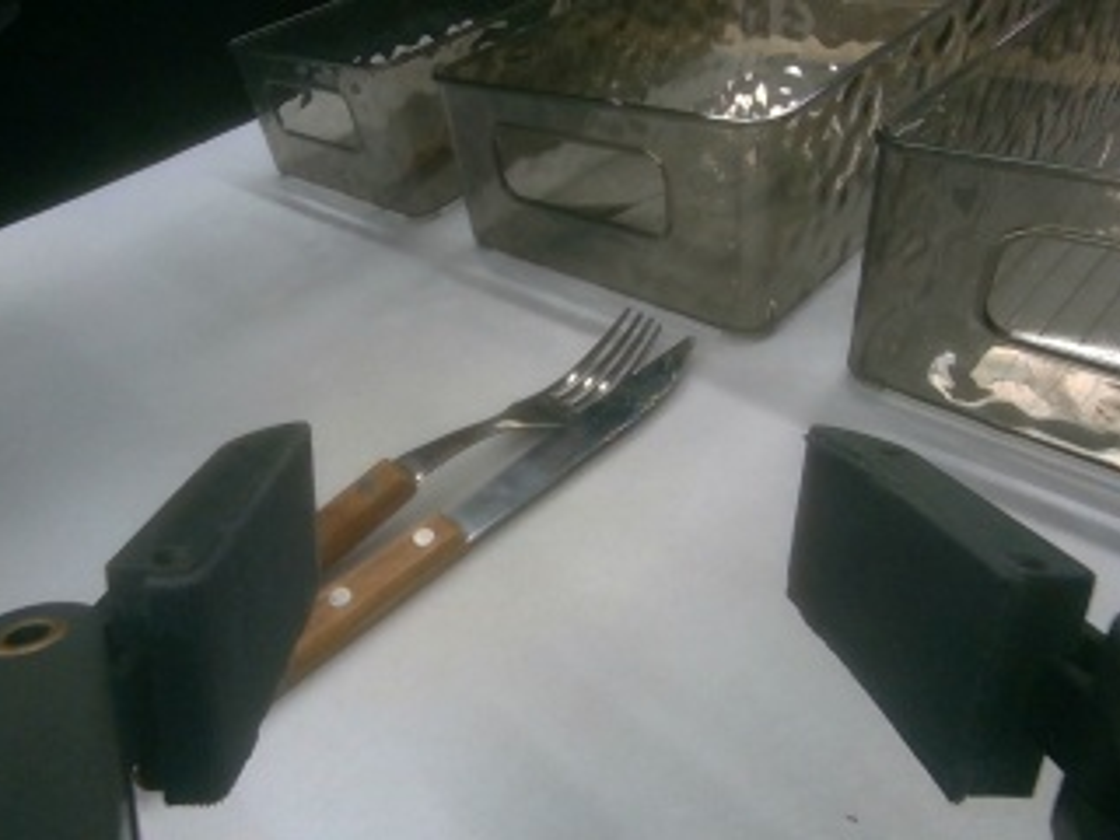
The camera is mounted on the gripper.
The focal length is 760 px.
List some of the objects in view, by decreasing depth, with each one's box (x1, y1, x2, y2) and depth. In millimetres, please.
clear gray plastic bin: [231, 0, 553, 217], 360 mm
clear gray plastic bin: [438, 0, 1036, 332], 230 mm
fork with wooden handle: [318, 308, 662, 574], 209 mm
knife with wooden handle: [284, 340, 693, 686], 197 mm

